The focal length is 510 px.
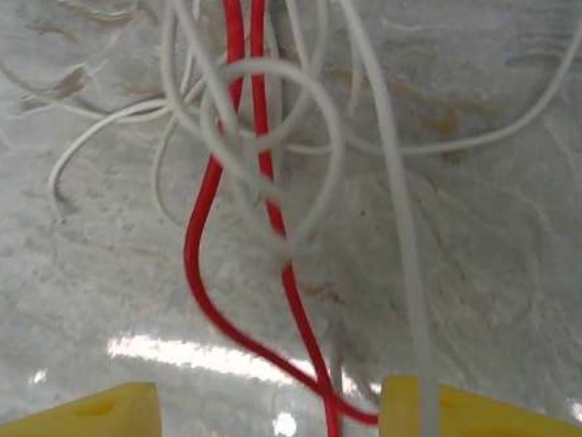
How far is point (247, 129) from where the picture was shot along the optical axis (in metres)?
0.125

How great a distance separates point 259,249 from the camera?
12.8 centimetres

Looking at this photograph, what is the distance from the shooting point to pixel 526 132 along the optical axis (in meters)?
0.110

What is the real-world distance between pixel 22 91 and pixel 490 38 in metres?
0.123

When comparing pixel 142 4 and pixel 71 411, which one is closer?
pixel 71 411

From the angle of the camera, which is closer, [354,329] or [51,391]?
[354,329]

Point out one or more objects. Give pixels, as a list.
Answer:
- white cable (406, 236)
- red cable (204, 204)

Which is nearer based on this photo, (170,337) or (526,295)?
(526,295)

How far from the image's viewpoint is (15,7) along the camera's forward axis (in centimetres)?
13.8

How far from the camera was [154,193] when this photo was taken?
0.133m

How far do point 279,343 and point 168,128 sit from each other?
0.204 feet

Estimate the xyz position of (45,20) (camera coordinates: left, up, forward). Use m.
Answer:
(0.068, 0.055, 0.136)

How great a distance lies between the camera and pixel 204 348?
0.445 feet

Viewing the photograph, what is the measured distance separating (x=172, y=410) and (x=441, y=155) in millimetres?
98

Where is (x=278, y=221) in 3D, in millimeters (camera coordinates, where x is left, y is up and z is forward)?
(3, -1, 126)

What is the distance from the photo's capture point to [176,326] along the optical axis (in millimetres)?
137

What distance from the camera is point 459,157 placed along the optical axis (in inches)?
4.48

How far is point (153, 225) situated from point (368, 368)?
66 mm
